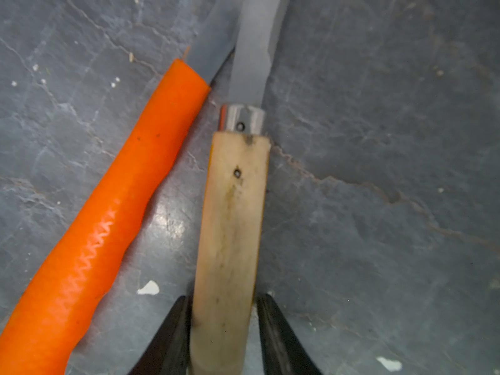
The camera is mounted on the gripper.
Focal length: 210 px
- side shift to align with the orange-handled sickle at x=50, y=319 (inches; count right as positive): -3
